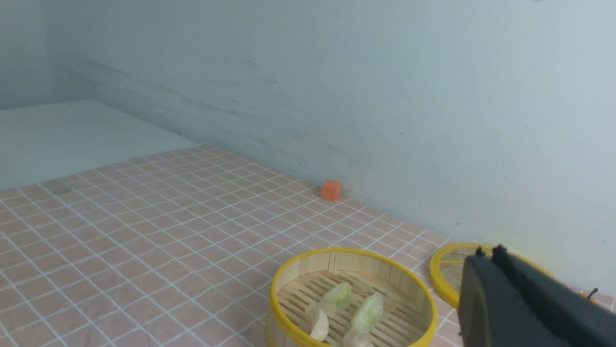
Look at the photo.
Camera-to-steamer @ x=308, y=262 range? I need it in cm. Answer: 61.7 cm.
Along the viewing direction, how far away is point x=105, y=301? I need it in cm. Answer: 60.2 cm.
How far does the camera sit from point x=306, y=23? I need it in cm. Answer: 87.5 cm.
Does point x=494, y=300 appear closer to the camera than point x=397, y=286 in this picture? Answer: Yes.
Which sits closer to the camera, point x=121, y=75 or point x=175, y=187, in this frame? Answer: Point x=175, y=187.
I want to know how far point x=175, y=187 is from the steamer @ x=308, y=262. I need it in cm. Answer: 44.8 cm.
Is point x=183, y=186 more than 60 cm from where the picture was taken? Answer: Yes.
